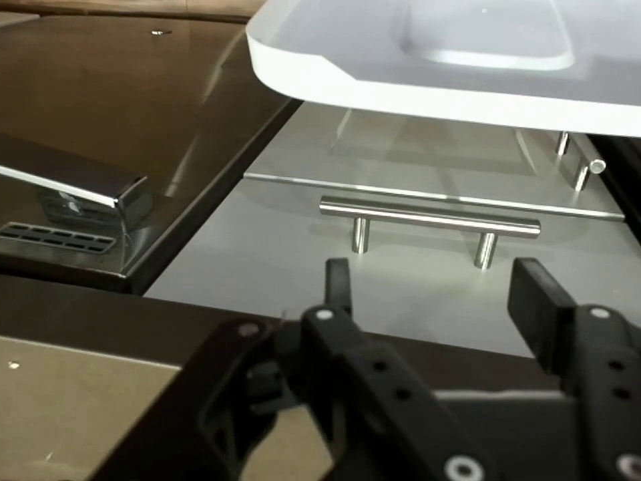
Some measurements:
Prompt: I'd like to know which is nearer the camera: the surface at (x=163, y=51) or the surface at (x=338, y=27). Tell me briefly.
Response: Should be the surface at (x=338, y=27).

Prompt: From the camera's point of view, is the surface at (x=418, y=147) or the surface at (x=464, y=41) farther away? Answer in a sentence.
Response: The surface at (x=418, y=147) is the more distant one.

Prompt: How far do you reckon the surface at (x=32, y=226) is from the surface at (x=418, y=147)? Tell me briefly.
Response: Straight line: 31.6 centimetres.

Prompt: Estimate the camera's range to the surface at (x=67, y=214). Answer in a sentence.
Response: I'd say 32.4 centimetres.

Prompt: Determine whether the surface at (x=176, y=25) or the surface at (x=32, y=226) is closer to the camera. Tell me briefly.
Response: Going with the surface at (x=32, y=226).

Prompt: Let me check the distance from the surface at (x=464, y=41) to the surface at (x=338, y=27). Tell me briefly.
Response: Straight line: 7.9 centimetres.

